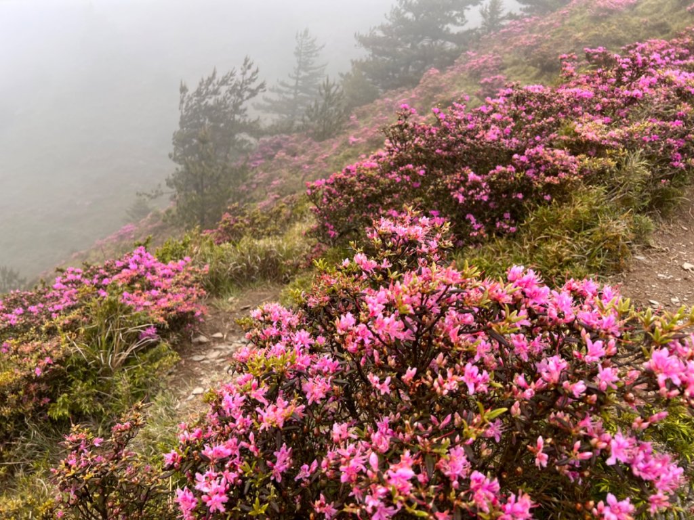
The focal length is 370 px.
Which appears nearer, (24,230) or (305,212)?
(305,212)

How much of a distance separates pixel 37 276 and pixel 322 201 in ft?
92.4

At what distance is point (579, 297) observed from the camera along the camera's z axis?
1.87 meters

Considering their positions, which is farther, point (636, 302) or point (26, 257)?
point (26, 257)

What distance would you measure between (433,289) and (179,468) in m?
1.47

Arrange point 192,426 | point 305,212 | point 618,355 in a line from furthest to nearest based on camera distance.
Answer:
1. point 305,212
2. point 192,426
3. point 618,355

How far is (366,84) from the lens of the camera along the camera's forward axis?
2559 cm

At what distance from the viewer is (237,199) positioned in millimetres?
16984

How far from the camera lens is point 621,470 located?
1.30 meters

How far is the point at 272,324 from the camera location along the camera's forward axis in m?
2.46

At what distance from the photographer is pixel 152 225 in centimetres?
2386

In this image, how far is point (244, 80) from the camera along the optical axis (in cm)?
2348

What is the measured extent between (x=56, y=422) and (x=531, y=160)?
20.0ft

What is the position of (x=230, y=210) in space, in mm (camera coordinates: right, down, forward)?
(-4722, -2012, 14820)

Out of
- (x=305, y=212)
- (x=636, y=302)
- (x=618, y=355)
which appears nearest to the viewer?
(x=618, y=355)

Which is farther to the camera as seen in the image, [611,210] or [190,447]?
[611,210]

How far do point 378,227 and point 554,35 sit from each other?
20.9 metres

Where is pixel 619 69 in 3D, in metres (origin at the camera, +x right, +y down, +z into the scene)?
(4.83, -3.39, 6.51)

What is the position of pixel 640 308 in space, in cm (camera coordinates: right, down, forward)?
(274, 45, 342)

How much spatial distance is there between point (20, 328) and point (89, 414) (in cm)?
216

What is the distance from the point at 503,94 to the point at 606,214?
3.38 meters

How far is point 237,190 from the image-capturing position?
17.6 m

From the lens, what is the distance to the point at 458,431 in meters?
1.48
